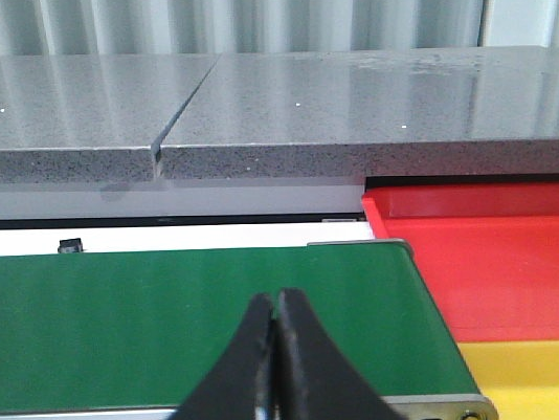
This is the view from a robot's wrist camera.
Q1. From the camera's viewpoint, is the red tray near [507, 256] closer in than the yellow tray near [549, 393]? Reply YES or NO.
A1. NO

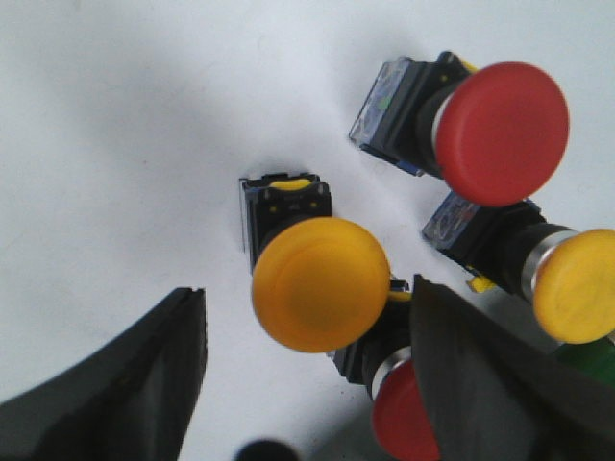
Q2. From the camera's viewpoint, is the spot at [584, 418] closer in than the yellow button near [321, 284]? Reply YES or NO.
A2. YES

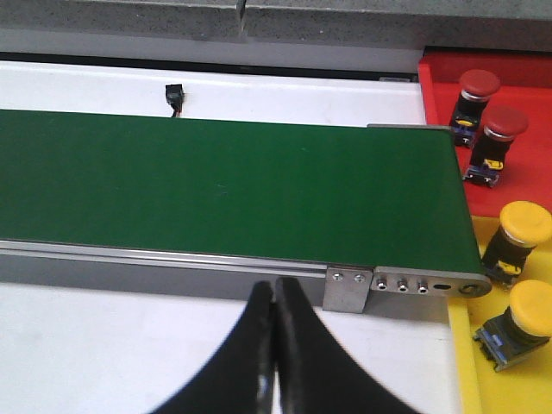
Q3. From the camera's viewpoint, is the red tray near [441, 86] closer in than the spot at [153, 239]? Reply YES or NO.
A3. NO

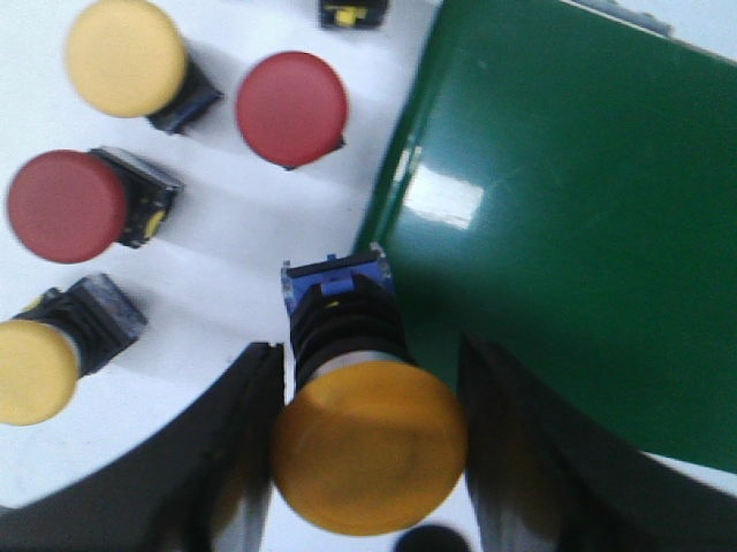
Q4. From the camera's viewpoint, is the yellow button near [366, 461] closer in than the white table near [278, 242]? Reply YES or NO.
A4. YES

